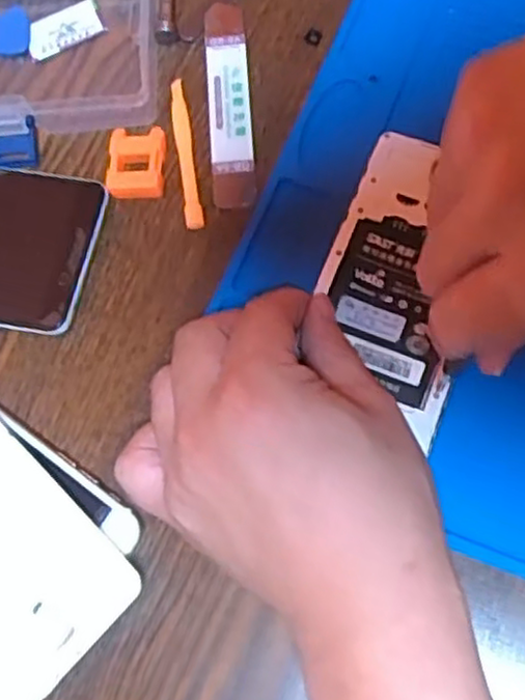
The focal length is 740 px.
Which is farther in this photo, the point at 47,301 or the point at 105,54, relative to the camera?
the point at 105,54

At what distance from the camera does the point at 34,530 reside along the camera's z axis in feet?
1.03

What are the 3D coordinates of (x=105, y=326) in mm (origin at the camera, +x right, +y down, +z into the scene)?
(-70, -12, 344)

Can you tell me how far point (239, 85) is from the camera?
14.47 inches

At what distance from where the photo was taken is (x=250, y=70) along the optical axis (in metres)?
0.37

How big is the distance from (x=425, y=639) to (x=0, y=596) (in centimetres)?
16.8

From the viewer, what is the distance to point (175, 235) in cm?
35.3

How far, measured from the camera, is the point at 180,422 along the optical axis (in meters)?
0.27

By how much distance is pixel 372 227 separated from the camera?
13.02 inches

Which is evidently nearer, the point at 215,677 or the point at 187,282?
the point at 215,677

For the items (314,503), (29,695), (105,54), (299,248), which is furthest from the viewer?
(105,54)

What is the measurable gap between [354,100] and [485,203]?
0.18 m

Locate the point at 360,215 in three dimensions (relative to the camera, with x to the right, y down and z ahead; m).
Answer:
(0.045, -0.062, 0.332)

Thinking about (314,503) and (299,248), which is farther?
(299,248)

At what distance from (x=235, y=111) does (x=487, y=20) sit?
140 mm

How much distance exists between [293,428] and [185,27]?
0.798 feet

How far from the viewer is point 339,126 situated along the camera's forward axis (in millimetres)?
353

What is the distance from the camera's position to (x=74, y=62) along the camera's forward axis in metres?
0.39

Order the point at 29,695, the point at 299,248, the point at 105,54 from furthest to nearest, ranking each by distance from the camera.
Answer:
the point at 105,54 > the point at 299,248 > the point at 29,695

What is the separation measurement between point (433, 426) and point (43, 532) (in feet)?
0.53

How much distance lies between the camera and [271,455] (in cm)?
24.8

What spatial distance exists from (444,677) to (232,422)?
0.10 m

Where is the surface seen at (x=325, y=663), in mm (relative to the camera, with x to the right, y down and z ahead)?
(21, 99, 248)
